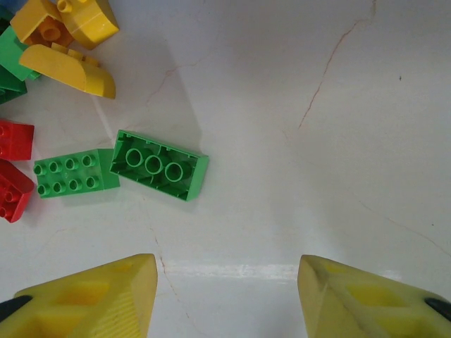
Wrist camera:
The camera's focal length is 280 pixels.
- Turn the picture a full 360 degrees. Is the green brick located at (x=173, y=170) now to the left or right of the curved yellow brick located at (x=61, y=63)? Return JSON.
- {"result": "right"}
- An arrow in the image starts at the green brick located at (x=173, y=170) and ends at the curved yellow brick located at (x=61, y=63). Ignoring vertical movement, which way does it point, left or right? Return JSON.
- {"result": "left"}
